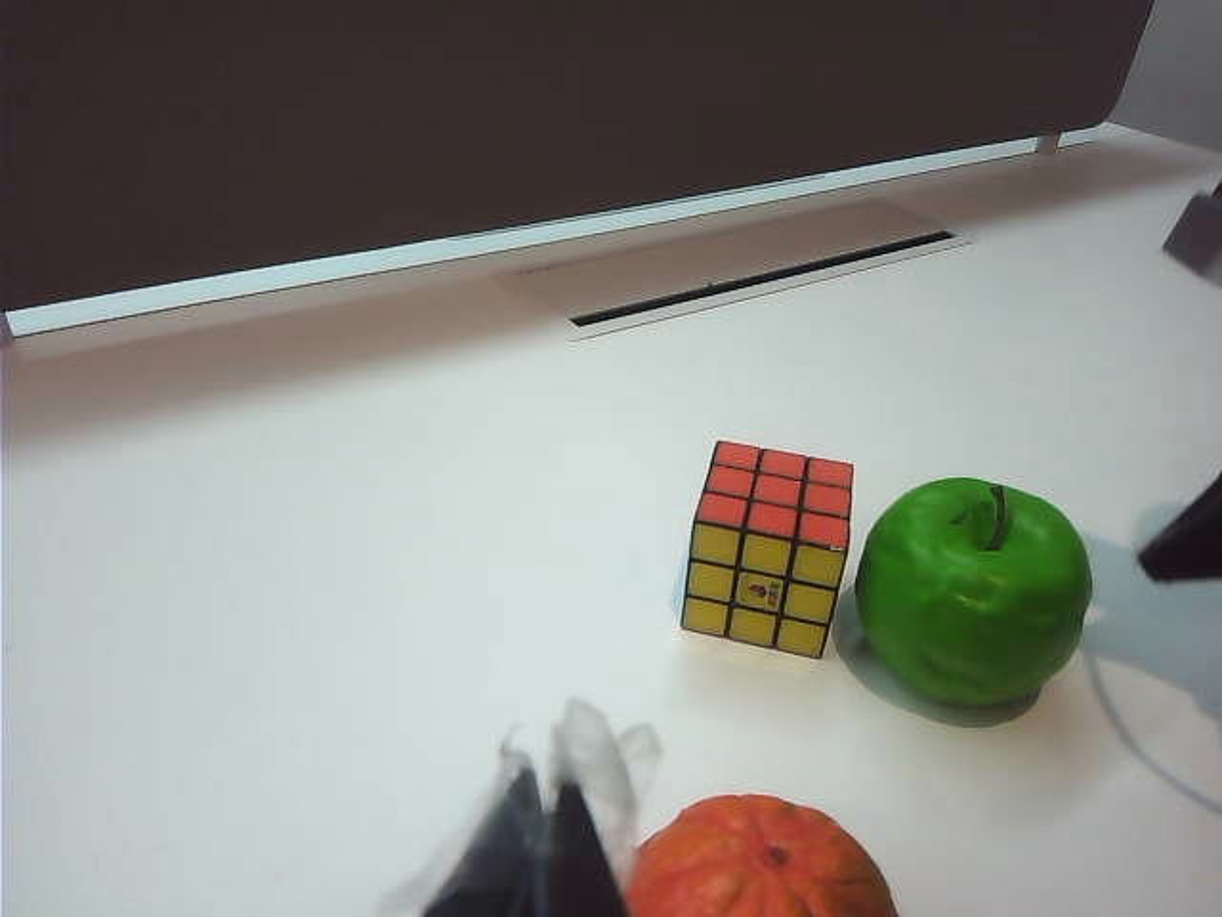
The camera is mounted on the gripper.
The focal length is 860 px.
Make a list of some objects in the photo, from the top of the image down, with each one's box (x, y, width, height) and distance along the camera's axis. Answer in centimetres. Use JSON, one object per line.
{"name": "rubik's cube", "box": [682, 441, 171, 216], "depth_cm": 31.3}
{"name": "green apple", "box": [855, 478, 237, 227], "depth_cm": 28.6}
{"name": "orange pumpkin", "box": [626, 795, 269, 122], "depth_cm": 20.1}

